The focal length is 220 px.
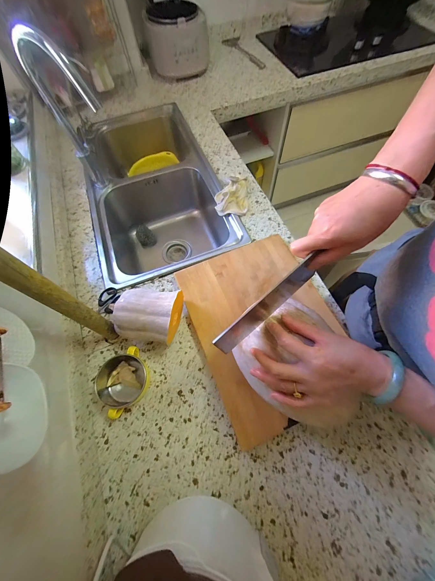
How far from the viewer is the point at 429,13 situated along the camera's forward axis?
108.4 cm

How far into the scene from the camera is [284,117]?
109.8 centimetres

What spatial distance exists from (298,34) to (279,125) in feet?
1.053

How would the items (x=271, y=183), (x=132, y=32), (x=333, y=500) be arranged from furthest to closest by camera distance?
(x=271, y=183)
(x=132, y=32)
(x=333, y=500)

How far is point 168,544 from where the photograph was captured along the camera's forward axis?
0.222 meters

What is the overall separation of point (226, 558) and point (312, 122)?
1558mm

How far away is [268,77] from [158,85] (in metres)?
0.464

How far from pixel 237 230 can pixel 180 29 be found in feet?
2.737

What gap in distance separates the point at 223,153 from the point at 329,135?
88.8cm

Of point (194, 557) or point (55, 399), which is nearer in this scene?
point (194, 557)

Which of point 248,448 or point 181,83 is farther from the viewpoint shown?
point 181,83

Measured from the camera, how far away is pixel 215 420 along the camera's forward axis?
434 mm

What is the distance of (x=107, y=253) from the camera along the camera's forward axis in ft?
1.976

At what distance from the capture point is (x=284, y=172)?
199.6 centimetres

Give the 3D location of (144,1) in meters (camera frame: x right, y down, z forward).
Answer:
(-0.288, -1.130, 0.881)

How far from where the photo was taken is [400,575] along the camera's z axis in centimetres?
33.6

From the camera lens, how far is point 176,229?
3.028 ft

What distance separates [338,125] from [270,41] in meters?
0.517

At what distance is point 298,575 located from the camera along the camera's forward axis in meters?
0.342

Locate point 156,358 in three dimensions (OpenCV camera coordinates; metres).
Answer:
(-0.135, 0.150, 0.489)

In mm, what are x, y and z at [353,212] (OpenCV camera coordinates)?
(145, -83, 236)

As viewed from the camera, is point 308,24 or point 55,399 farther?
point 308,24

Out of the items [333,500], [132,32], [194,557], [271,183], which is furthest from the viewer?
[271,183]
